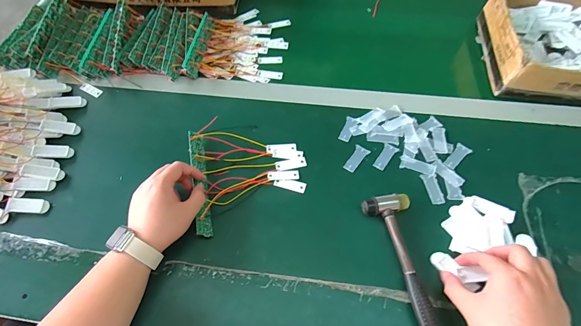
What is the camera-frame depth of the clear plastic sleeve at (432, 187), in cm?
46.3
